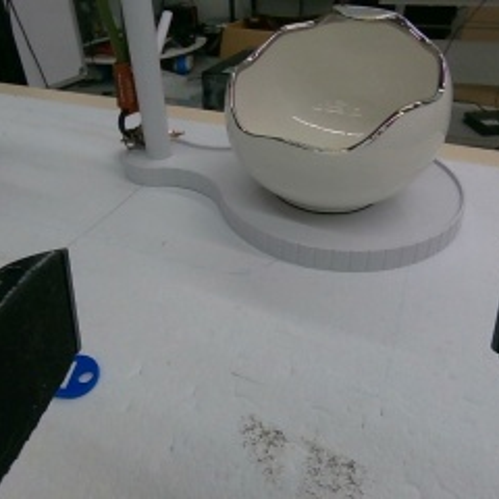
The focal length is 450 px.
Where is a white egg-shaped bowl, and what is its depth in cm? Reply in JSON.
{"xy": [337, 115], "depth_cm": 31.8}
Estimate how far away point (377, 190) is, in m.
0.254
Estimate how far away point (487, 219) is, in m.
0.300
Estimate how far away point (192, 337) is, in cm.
22.4
